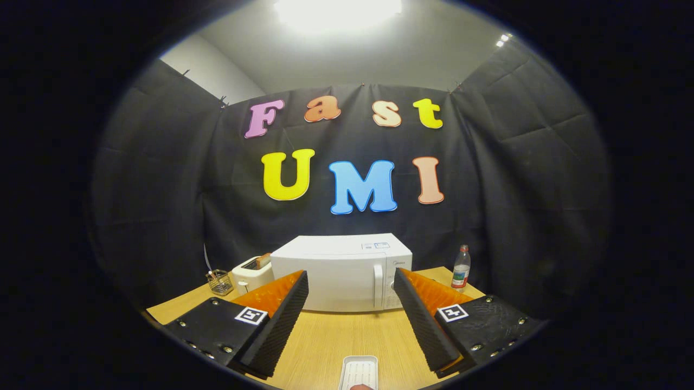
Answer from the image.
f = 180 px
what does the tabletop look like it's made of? It looks like light wood or a wood-effect laminate.
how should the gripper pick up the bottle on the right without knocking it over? Close gently around the middle of its body and lift straight up.
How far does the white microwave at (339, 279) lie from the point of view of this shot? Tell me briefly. The distance from the camera to the white microwave at (339, 279) is 44.3 centimetres.
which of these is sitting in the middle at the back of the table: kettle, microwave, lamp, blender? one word Microwave
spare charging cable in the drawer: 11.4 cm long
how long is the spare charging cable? 11.4 cm
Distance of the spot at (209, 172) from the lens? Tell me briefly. In this image, the depth of the spot at (209, 172) is roughly 85.4 centimetres.
